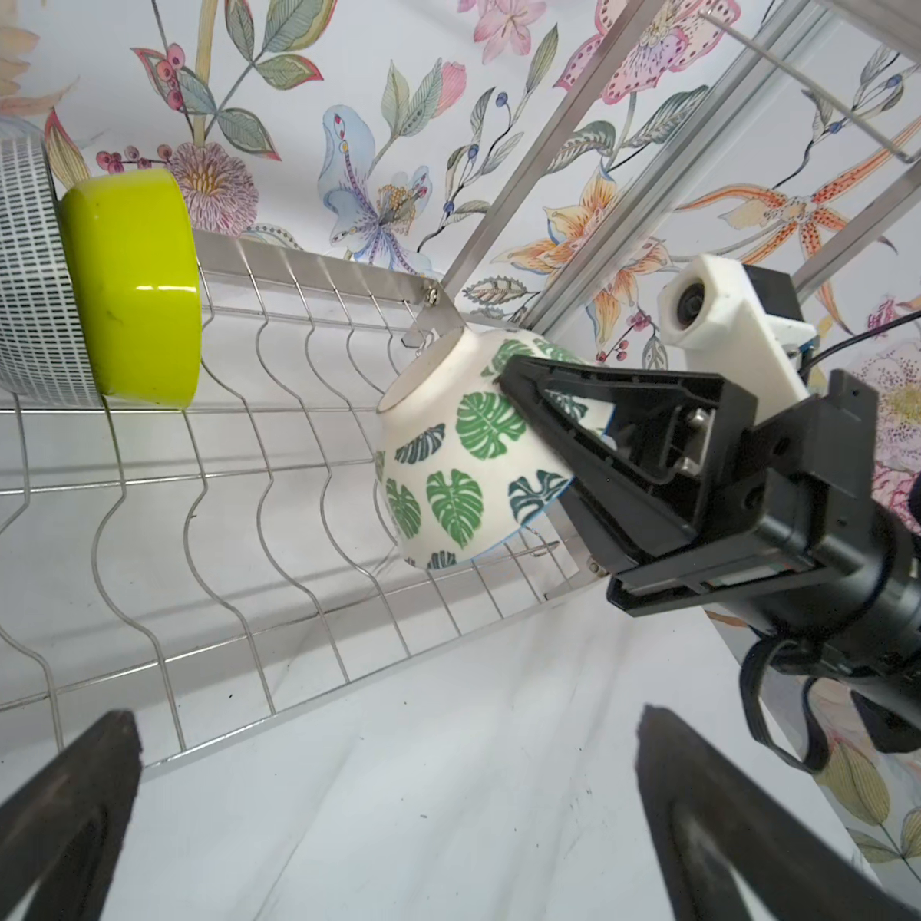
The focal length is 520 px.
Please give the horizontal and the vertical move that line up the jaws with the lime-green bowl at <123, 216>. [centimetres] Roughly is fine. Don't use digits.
Eleven centimetres to the left / seven centimetres up

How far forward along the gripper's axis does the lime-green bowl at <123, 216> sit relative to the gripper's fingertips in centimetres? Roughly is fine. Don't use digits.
Eighteen centimetres

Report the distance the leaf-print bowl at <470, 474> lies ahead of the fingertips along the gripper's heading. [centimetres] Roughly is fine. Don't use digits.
Eleven centimetres

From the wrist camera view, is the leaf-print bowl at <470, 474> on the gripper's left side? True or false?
False

